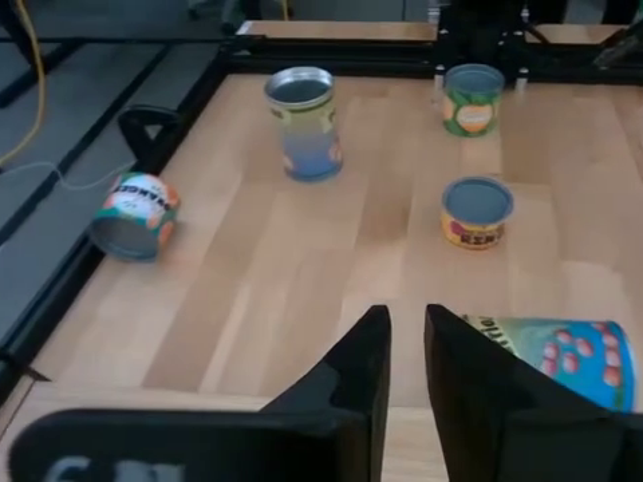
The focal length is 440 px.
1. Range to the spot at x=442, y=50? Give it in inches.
22.3 inches
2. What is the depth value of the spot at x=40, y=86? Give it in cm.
257.1 centimeters
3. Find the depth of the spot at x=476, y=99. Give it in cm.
46.2 centimeters
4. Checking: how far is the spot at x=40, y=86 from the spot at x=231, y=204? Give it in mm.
2690 millimeters
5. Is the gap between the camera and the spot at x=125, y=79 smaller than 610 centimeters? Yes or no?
Yes
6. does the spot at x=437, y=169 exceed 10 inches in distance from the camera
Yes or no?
Yes
